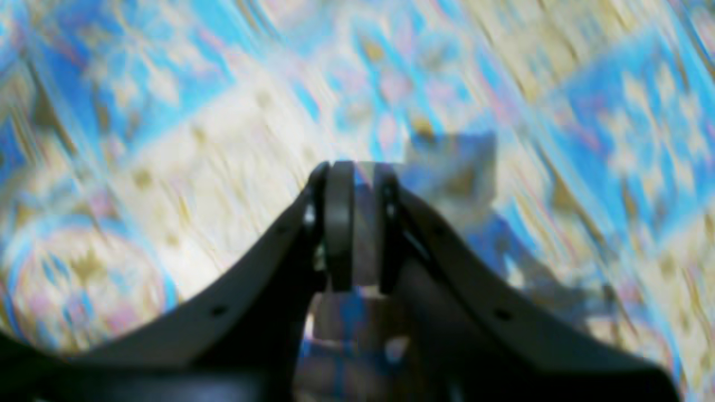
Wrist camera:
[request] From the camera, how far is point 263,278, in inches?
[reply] approximately 2.6in
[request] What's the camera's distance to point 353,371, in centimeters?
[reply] approximately 14.2cm
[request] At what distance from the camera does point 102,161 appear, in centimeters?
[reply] approximately 14.0cm
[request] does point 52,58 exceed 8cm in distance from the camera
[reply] yep
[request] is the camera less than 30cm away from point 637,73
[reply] yep
